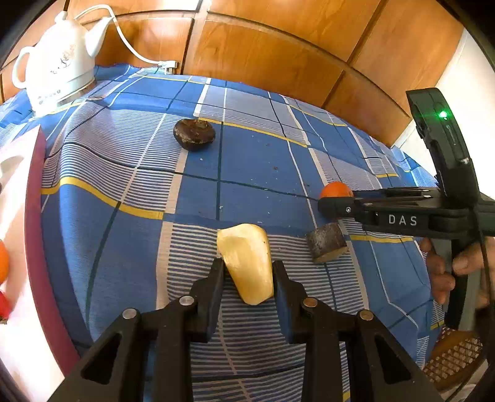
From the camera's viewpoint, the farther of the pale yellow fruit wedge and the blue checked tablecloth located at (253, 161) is the blue checked tablecloth.
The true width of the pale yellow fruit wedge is 2.6 cm.
